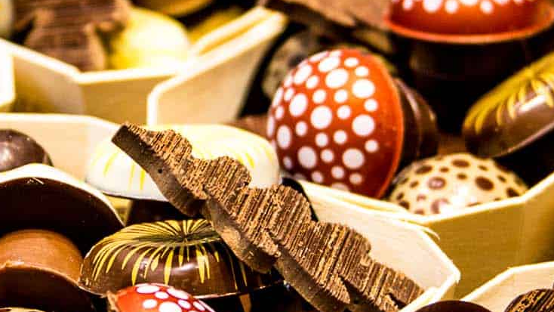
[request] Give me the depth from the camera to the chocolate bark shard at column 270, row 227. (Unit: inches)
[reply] ~19.1 inches.
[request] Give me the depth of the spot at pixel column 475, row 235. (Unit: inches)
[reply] ~20.7 inches.
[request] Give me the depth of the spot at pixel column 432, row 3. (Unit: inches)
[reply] ~22.3 inches.
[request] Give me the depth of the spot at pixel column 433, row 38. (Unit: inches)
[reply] ~22.2 inches.
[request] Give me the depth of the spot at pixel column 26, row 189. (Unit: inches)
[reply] ~19.7 inches.
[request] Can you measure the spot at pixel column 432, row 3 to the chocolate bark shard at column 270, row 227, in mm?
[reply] ~103 millimeters.
